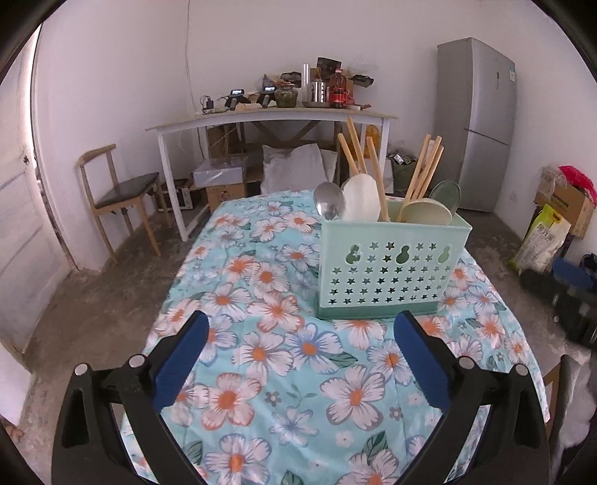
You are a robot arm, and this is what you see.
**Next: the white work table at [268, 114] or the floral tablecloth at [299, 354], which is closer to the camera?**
Looks like the floral tablecloth.

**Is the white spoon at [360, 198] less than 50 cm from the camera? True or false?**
true

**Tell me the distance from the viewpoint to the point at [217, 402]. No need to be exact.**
Depth: 19 cm.

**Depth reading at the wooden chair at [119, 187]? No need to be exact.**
The camera is 106 cm from the wooden chair at [119, 187].

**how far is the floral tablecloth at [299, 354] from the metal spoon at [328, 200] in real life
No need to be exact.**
Just about 19 cm.

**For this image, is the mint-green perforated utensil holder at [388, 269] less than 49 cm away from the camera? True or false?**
true

